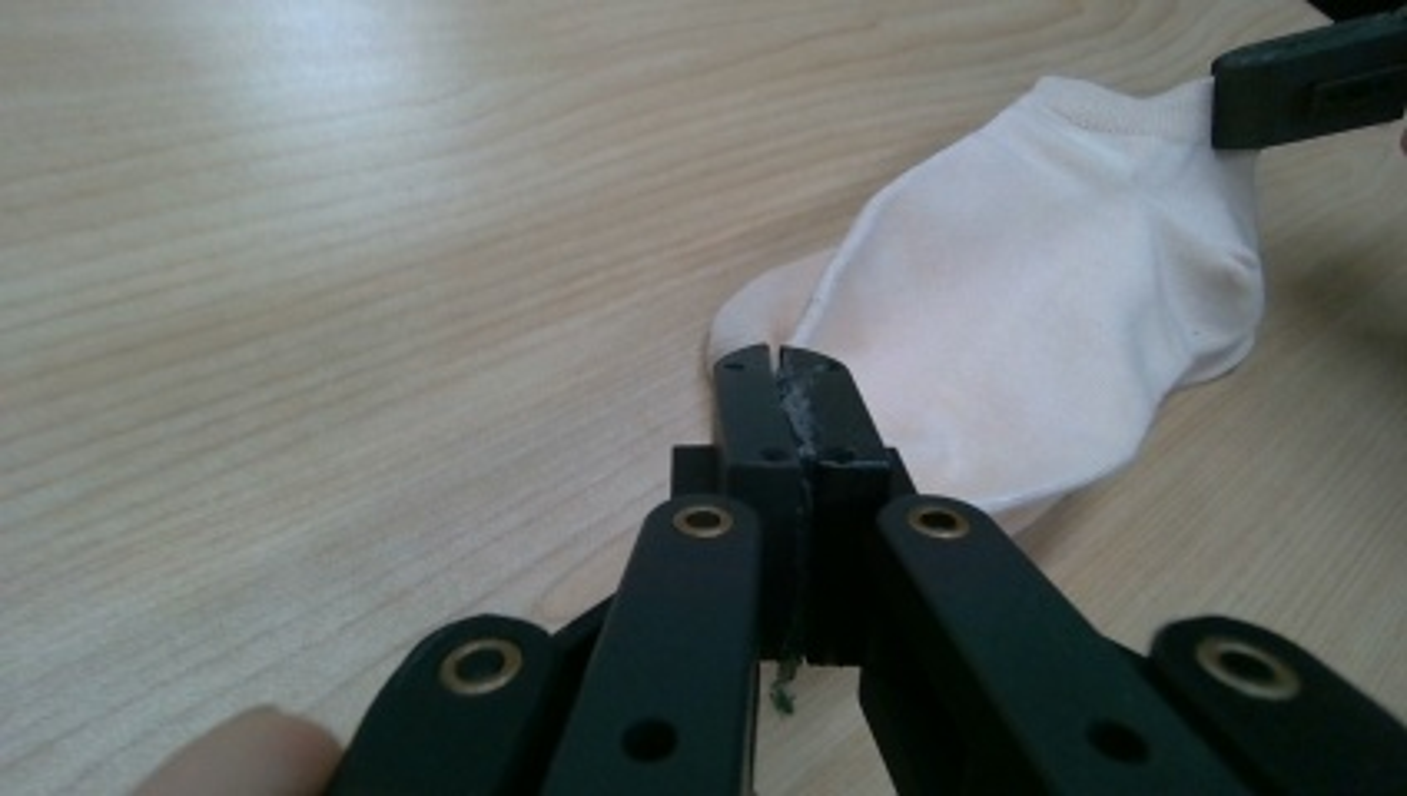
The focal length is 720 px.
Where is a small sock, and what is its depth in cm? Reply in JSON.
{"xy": [1033, 293], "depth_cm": 16.5}
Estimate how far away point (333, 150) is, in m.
0.162
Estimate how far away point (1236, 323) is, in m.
0.189
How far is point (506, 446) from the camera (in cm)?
13.5
